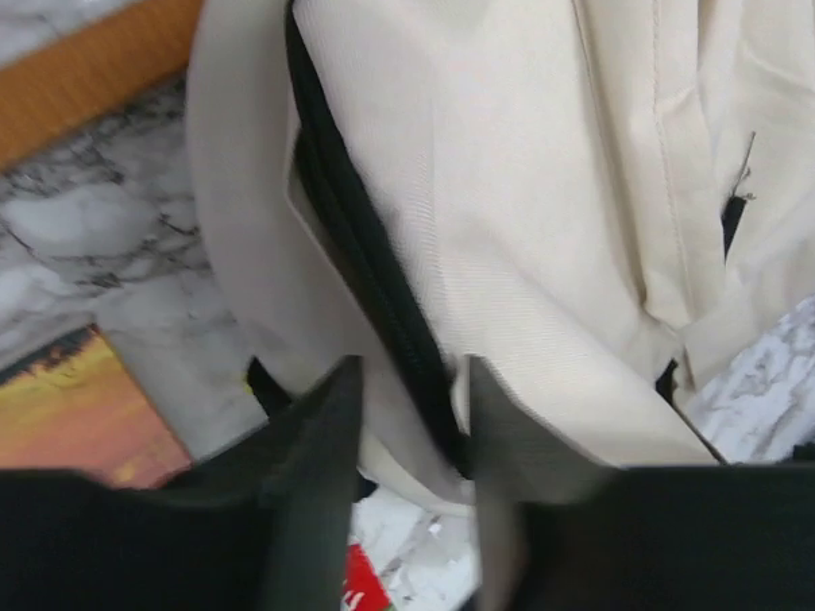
(1) Could you say whether the book seen at (57, 412) or the bag seen at (545, 166) is closer to the end effector tips?
[A] the book
[B] the bag
Solution: [A] the book
